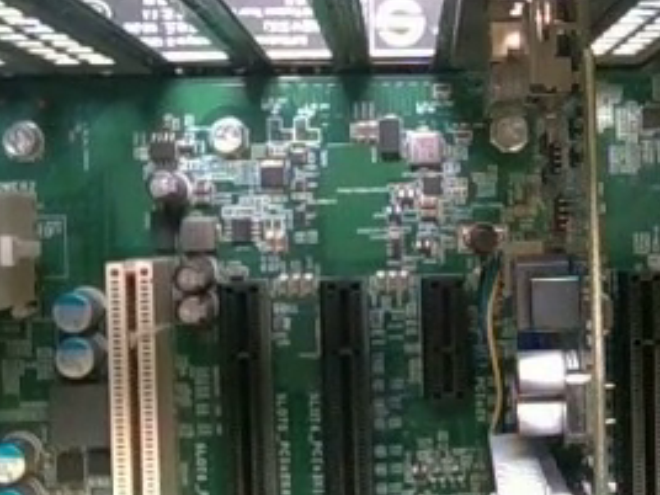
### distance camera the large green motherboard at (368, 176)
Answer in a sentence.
The camera sees the large green motherboard at (368, 176) at a depth of 0.204 m.

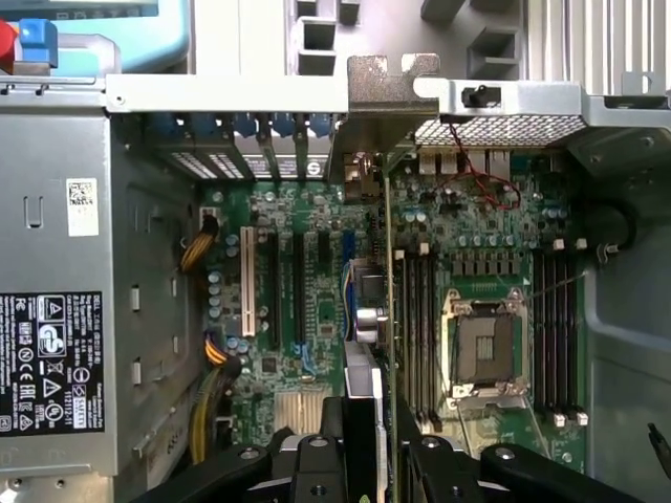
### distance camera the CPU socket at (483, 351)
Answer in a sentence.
The camera sees the CPU socket at (483, 351) at a depth of 0.350 m.

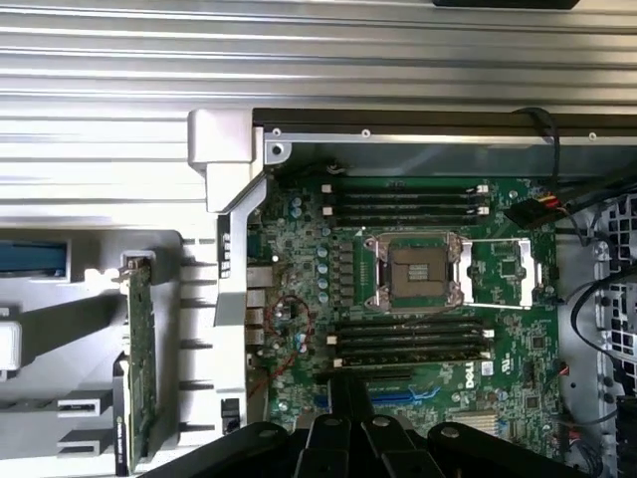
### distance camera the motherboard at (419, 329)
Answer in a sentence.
The camera sees the motherboard at (419, 329) at a depth of 0.368 m.

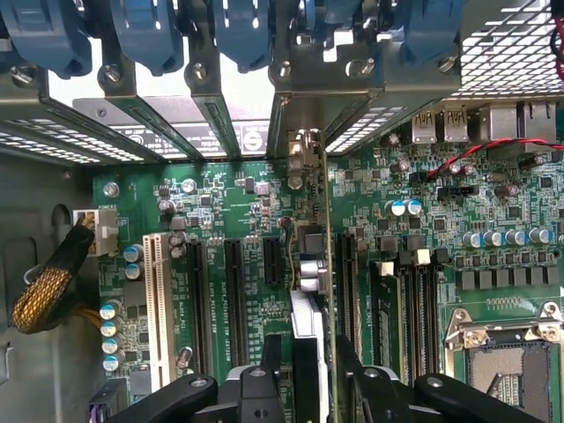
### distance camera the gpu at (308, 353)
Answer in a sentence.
The camera sees the gpu at (308, 353) at a depth of 0.115 m.

